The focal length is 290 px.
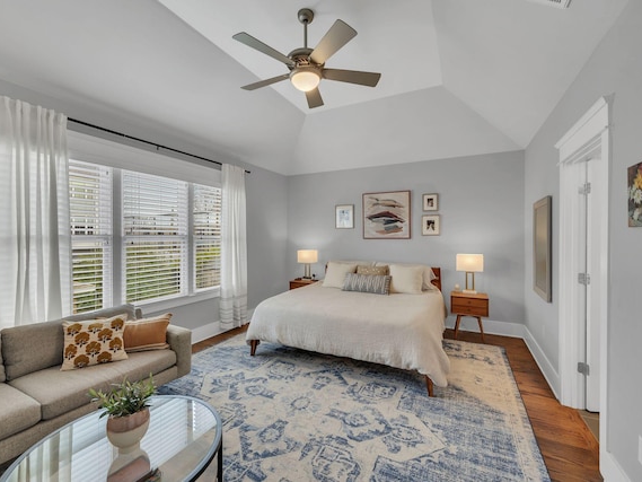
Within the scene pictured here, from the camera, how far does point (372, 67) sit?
321 cm

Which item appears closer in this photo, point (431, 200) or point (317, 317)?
point (317, 317)

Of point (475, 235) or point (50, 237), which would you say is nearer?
point (50, 237)

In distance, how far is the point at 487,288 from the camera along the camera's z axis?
4.34 m

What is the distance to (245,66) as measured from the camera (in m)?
3.20

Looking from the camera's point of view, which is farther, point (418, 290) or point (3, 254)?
point (418, 290)

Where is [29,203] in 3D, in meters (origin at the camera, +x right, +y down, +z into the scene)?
(-2.36, -0.30, 2.31)

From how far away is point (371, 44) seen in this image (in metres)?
2.83

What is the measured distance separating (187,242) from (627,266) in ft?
13.4

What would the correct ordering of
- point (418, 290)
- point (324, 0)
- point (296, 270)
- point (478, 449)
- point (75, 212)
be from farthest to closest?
point (296, 270), point (418, 290), point (75, 212), point (324, 0), point (478, 449)

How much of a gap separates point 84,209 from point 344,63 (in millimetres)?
3024

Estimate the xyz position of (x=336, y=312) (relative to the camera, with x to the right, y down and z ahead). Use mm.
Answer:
(158, 729, 3020)

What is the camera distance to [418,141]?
4448mm

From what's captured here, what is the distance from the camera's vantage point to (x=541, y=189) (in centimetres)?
327

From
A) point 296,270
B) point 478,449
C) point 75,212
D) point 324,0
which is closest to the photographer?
point 478,449

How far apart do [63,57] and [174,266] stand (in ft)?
7.55

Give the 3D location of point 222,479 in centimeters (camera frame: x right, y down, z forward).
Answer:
(-56, 135, 165)

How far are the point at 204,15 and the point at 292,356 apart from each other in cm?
345

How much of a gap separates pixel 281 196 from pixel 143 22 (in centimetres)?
346

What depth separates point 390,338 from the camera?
2.68 metres

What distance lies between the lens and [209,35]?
272cm

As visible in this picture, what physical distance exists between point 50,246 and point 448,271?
4.75 meters

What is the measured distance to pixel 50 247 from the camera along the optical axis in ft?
7.96
